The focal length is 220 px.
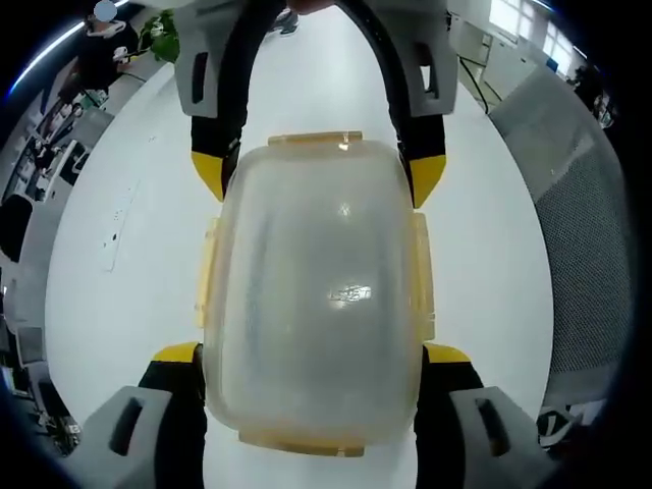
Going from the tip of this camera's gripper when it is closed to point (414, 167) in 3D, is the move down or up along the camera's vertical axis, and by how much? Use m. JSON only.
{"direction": "up", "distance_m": 0.091}

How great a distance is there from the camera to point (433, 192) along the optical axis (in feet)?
0.601

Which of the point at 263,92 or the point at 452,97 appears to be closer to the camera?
the point at 452,97

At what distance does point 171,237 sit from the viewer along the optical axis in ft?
0.674

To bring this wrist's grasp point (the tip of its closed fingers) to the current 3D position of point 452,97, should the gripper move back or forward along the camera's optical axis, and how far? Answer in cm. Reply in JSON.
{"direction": "back", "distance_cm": 6.1}

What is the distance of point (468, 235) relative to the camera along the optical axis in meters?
0.165

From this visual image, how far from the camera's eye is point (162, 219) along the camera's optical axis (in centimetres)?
21.8

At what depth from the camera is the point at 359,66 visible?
287 millimetres

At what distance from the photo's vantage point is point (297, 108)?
9.83 inches

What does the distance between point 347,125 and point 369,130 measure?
0.087 ft

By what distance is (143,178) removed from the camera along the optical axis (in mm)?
260

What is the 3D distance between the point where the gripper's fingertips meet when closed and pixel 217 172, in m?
0.112

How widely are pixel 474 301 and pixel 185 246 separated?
28.3 centimetres

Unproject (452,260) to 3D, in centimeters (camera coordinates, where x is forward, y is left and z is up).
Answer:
(16.0, -11.1, -1.2)

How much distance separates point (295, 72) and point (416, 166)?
353 millimetres

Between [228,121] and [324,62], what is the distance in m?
0.365

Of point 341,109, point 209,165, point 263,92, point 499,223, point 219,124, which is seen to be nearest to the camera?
point 219,124

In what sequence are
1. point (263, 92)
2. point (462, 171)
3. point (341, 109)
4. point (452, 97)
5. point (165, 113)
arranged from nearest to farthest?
1. point (452, 97)
2. point (462, 171)
3. point (341, 109)
4. point (263, 92)
5. point (165, 113)

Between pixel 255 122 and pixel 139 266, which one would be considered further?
pixel 255 122

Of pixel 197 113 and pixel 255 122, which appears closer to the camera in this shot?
pixel 197 113

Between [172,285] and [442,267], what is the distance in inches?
10.23

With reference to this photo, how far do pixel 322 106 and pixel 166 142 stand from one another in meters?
0.287

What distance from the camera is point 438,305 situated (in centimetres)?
15.0

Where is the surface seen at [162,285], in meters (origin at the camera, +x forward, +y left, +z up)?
(0.187, 0.175, -0.044)

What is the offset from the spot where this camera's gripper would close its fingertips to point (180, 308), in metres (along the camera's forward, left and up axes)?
(0.052, 0.139, -0.012)

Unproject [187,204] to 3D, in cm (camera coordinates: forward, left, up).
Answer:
(21.8, 15.9, 4.9)

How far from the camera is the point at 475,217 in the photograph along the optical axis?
0.555ft
